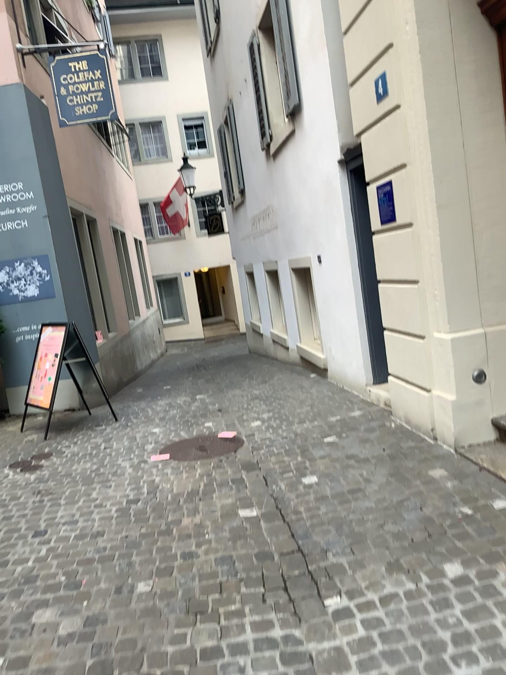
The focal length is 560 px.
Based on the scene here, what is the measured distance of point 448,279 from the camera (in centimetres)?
353

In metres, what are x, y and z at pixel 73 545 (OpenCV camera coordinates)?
(-0.96, 1.17, 3.04)

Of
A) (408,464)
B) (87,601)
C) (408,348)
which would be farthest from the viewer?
(408,348)

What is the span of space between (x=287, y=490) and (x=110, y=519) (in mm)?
1074

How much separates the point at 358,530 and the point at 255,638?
0.88 m

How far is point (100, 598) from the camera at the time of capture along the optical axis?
8.28 feet

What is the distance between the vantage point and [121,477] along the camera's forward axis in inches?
160

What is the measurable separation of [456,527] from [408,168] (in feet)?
7.14

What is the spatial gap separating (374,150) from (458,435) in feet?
6.73

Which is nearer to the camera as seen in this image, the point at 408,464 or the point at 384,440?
the point at 408,464

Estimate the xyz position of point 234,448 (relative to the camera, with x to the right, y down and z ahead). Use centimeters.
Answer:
(-14, 94, 448)

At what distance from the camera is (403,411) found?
4215 mm

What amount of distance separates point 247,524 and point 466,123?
2703 millimetres

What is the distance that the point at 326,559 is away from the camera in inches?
104

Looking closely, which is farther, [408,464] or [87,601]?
[408,464]

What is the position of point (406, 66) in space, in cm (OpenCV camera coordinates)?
(95, -162, 345)

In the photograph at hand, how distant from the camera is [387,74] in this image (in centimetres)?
366

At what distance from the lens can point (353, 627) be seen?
2.18m

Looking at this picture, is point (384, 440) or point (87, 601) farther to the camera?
point (384, 440)

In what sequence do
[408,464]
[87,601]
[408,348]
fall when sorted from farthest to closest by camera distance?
[408,348] > [408,464] > [87,601]

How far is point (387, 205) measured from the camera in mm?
3980

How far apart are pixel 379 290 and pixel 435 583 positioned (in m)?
2.45

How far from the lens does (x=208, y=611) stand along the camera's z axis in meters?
2.35
